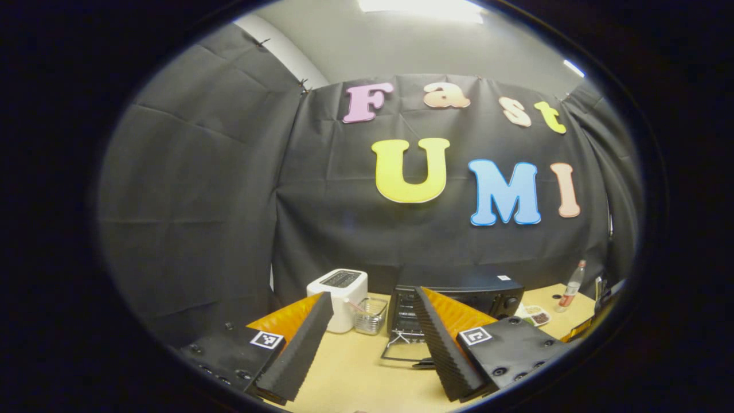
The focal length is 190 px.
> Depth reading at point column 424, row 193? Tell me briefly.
0.709 meters or so.
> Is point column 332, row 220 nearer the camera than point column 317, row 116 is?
Yep.
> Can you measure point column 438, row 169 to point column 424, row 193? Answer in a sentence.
They're about 0.135 meters apart.
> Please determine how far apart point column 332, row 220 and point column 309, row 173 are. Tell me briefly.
Roughly 0.296 meters in a straight line.
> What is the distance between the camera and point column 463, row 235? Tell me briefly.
0.655 meters from the camera.
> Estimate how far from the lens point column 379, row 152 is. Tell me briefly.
About 0.814 meters from the camera.
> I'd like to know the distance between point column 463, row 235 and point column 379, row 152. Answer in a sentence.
It comes to 0.555 meters.
